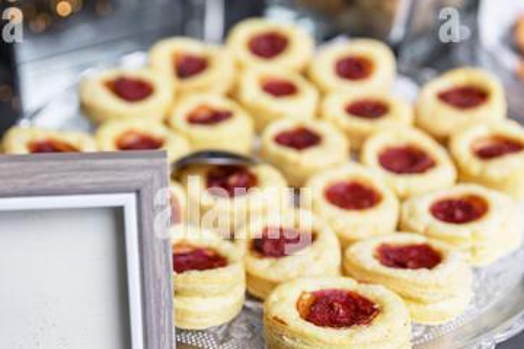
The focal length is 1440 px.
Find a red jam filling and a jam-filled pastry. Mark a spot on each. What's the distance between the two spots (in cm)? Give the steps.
Red jam filling: pixel (336, 309), depth ≈ 53.6 cm
Jam-filled pastry: pixel (336, 326), depth ≈ 52.8 cm
Offset in the image plane ≈ 0.6 cm
Depth offset = 53.6 - 52.8 = 0.8 cm
Total distance = √(offset in the image plane² + depth offset²) = √(0.6² + 0.8²) = 1.0 cm
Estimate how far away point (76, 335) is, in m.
0.485
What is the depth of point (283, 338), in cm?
53.0
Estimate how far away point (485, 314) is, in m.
0.572
